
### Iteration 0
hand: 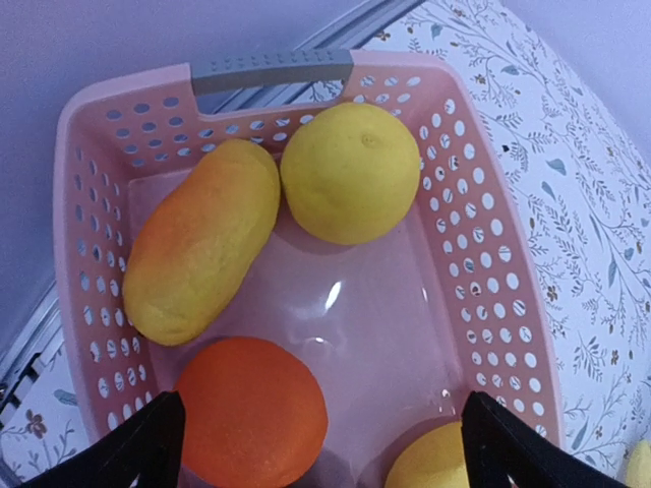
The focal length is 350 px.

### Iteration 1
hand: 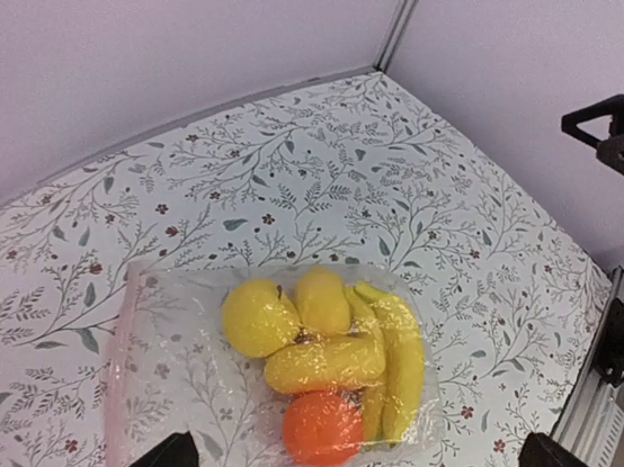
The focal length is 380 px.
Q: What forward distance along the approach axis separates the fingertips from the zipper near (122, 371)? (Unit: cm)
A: Roughly 18.9 cm ahead of the tips.
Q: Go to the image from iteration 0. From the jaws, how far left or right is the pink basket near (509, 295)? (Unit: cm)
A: It comes to 10.1 cm to the right.
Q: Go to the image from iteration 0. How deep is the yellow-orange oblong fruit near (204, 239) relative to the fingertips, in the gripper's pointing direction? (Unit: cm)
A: The yellow-orange oblong fruit near (204, 239): 6.9 cm.
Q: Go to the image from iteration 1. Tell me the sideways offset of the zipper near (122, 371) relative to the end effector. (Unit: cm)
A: Maybe 24.0 cm to the left.
